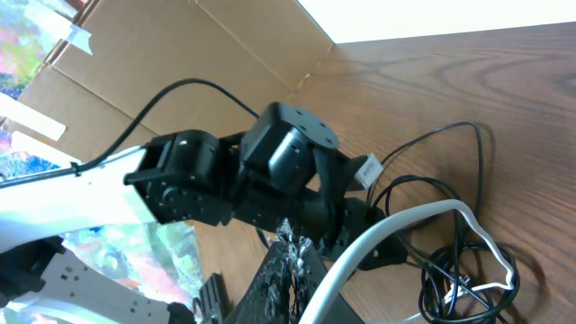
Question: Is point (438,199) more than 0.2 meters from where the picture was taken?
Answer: Yep.

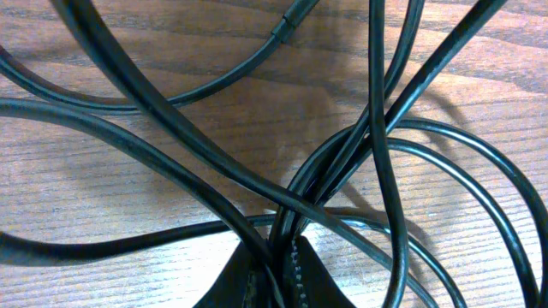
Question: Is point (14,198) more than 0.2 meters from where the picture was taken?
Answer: Nope.

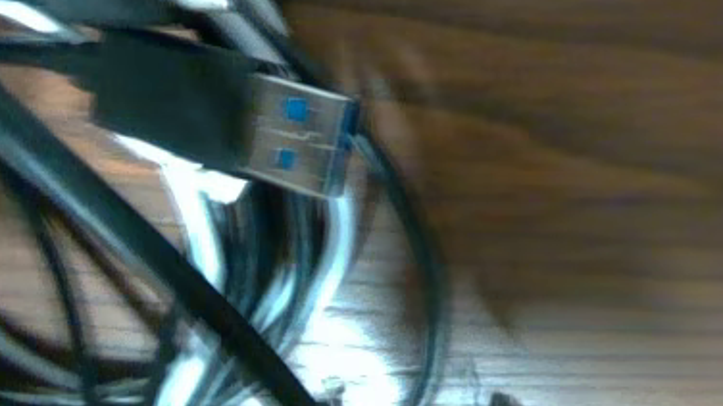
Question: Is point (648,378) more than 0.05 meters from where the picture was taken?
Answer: Yep.

